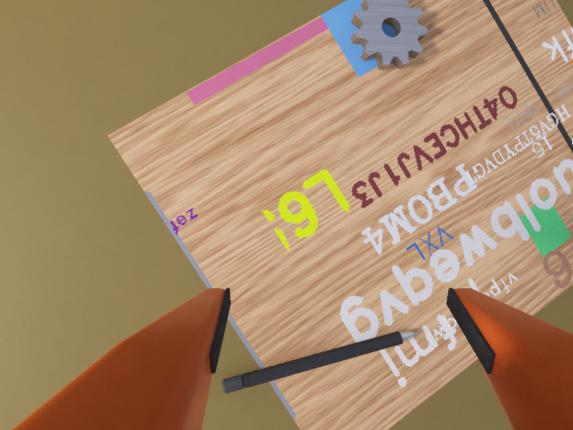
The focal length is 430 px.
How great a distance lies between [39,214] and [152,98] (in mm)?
79

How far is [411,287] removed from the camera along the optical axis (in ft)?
0.782

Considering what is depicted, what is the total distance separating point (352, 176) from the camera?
0.776 ft

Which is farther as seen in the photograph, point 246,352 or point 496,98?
point 496,98

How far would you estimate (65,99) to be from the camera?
21.4 centimetres

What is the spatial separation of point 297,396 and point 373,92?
0.170m

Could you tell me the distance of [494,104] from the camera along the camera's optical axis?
25.4cm

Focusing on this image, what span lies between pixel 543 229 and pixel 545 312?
0.160ft

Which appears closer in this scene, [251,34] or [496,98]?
[251,34]

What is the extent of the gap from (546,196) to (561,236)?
2.6 centimetres

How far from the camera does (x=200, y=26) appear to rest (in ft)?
0.747

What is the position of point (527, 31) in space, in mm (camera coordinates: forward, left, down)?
(260, -145, -110)

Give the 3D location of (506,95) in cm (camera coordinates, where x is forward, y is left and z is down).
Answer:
(25.5, -13.1, -7.0)

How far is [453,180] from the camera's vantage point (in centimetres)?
24.6

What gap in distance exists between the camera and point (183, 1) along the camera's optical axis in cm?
22.7

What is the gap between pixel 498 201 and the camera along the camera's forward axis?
25.0 cm
